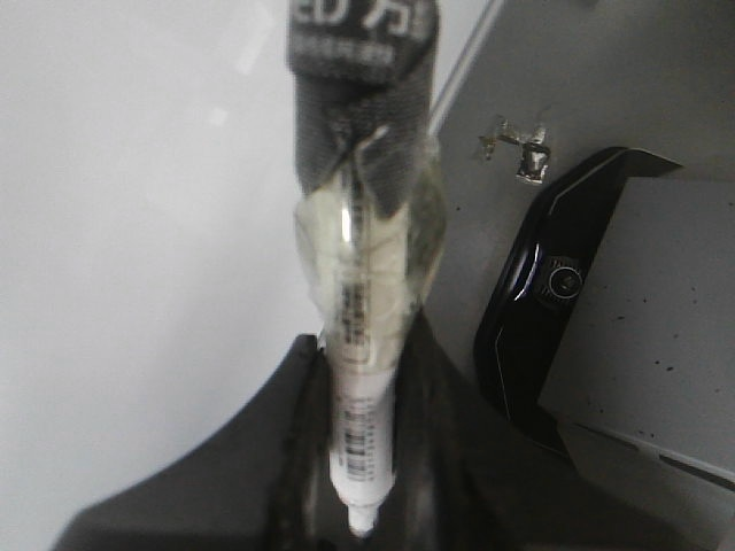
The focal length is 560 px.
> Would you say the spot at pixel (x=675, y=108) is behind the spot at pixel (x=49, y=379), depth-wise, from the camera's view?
Yep.
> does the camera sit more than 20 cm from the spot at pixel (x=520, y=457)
Nope.
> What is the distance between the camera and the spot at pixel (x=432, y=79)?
8.5 cm.
